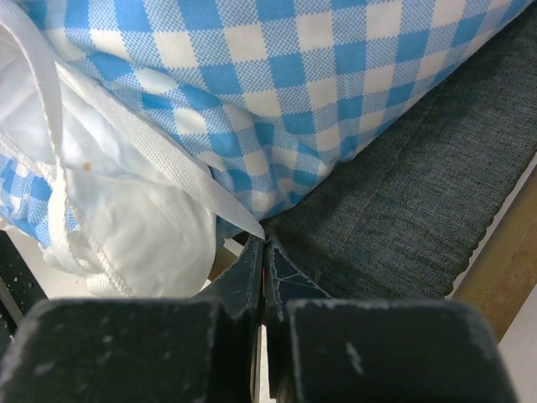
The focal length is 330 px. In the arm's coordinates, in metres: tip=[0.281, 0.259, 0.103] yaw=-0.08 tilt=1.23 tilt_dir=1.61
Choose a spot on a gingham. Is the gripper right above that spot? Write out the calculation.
Gingham: at (273, 90)
Spot straight below the gripper: (264, 239)
Gap right in the image ≈ 0.021 m
Gap up in the image ≈ 0.037 m
Image right, in the arm's axes = (cos(yaw), sin(yaw)) = (cos(-0.08), sin(-0.08)) = (0.997, -0.080)
Image up, in the arm's axes = (-sin(yaw), cos(yaw)) = (0.080, 0.997)
Move = gap right · image right + gap up · image up = 0.021 · (0.997, -0.080) + 0.037 · (0.080, 0.997) = (0.024, 0.035) m
Goal = tip + move = (0.281, 0.259) + (0.024, 0.035) = (0.305, 0.294) m
Length of the move = √(0.024² + 0.035²) = 0.042 m
Lined up (within 0.02 m)? 0.042 ≥ 0.02, so no
